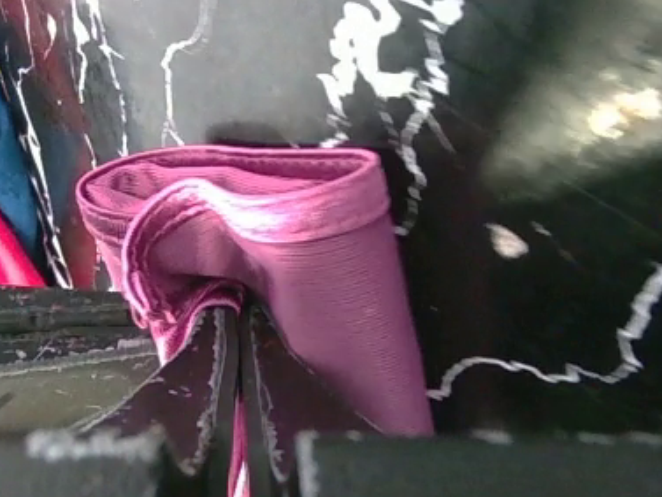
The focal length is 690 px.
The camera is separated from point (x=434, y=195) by 0.105 meters.
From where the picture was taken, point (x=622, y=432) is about 0.096 meters away.
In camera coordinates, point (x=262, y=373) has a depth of 0.098 meters.
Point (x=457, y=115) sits 0.096 meters from the camera.
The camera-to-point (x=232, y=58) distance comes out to 0.130 meters.
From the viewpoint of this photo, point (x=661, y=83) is 0.075 meters away.
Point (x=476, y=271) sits 0.105 meters from the camera.
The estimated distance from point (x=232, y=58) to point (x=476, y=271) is 0.062 meters.
